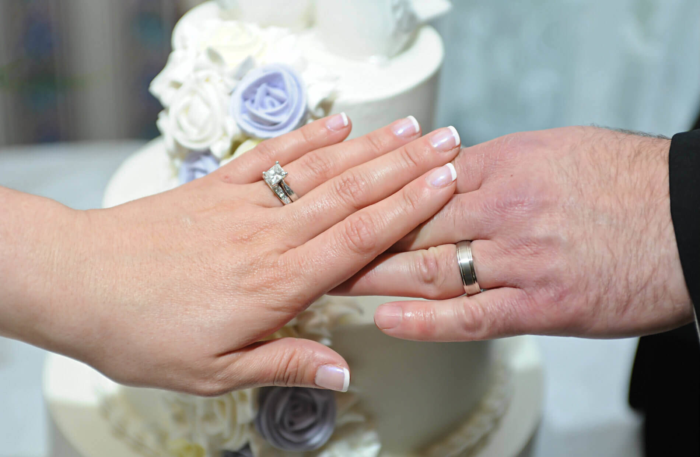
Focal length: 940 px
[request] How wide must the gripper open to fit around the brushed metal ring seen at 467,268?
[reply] 0.2 inches
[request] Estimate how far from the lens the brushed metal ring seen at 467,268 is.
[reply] 14.3 inches
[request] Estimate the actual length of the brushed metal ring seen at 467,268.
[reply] 0.8 inches
